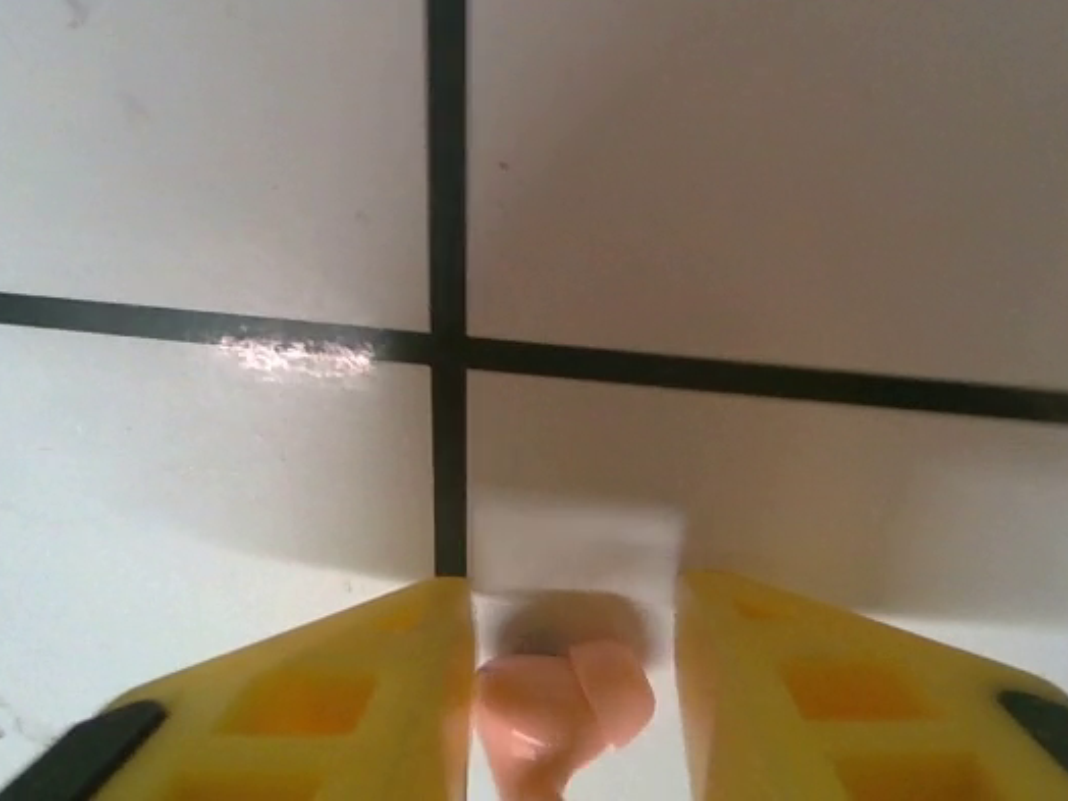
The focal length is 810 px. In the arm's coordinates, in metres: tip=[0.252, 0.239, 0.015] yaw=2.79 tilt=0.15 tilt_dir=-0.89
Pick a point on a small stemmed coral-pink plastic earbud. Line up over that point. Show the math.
Small stemmed coral-pink plastic earbud: pixel (549, 710)
Where the gripper would land: (578, 585)
Gap right in the picture ≈ -0.002 m
Gap up in the picture ≈ -0.006 m
Picture right, in the arm's axes = (cos(yaw), sin(yaw)) = (cos(2.79), sin(2.79)) = (-0.939, 0.344)
Picture up, in the arm's axes = (-sin(yaw), cos(yaw)) = (-0.344, -0.939)
Move = gap right · picture right + gap up · picture up = -0.002 · (-0.939, 0.344) + (-0.006) · (-0.344, -0.939) = (0.004, 0.005) m
Goal = tip + move = (0.252, 0.239) + (0.004, 0.005) = (0.256, 0.244) m
Length of the move = √(0.004² + 0.005²) = 0.006 m
Lined up before moving (within 0.02 m)? 0.006 < 0.02, so yes
